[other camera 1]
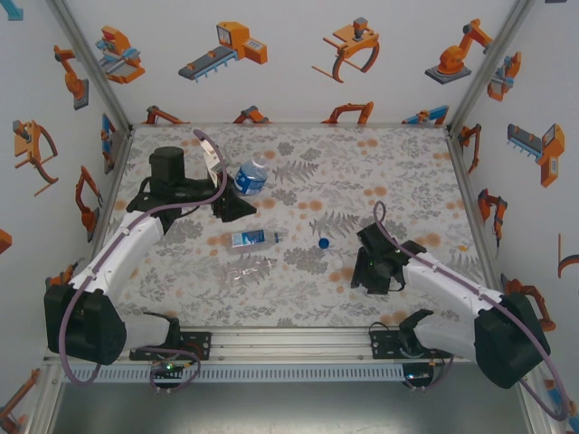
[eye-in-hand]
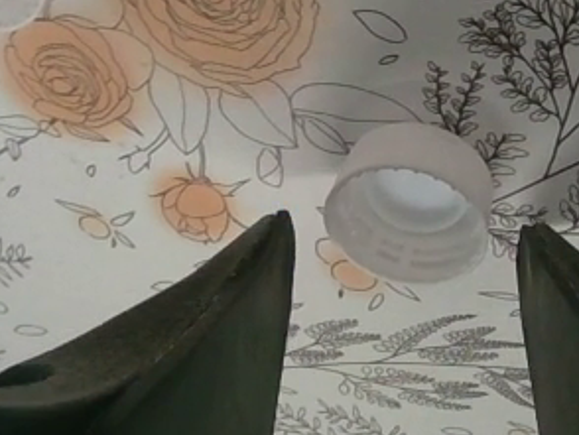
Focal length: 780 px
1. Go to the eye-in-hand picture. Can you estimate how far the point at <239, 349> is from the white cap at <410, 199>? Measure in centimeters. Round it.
6 cm
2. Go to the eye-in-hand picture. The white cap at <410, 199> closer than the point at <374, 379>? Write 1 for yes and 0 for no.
1
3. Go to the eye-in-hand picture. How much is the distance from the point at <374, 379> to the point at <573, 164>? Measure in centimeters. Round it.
9 cm
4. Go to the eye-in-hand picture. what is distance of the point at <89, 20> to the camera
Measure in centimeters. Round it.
15 cm
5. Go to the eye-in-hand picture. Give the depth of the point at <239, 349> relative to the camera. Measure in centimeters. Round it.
11 cm
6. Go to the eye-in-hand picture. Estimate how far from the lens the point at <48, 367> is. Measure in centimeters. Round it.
8 cm
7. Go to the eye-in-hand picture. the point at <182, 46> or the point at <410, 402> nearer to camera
the point at <182, 46>
